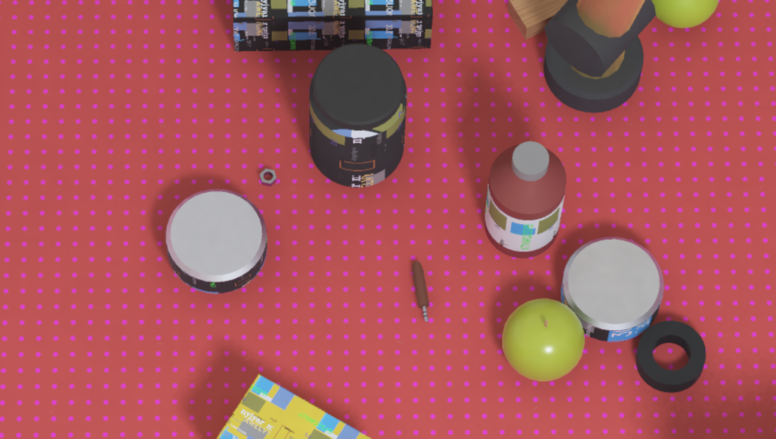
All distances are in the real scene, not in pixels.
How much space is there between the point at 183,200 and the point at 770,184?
0.50 m

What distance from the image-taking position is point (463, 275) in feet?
9.72

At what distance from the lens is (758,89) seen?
3.04 meters

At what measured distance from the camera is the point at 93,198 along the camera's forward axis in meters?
2.98

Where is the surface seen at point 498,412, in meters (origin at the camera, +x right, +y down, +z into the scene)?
(0.092, 0.162, 2.915)

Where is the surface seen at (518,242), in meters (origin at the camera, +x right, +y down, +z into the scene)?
(0.110, 0.020, 2.941)

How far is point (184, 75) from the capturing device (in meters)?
3.03

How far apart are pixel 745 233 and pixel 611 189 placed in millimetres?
120

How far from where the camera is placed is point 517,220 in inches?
114.13

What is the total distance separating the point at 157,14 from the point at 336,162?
0.759 ft

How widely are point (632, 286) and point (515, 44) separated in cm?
26.2

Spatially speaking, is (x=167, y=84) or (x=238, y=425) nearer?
(x=238, y=425)

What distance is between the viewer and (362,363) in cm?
293.0

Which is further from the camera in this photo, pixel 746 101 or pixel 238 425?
pixel 746 101

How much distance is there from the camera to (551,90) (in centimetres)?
302.7

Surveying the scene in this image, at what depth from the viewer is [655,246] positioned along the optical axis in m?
2.98

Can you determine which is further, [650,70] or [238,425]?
[650,70]
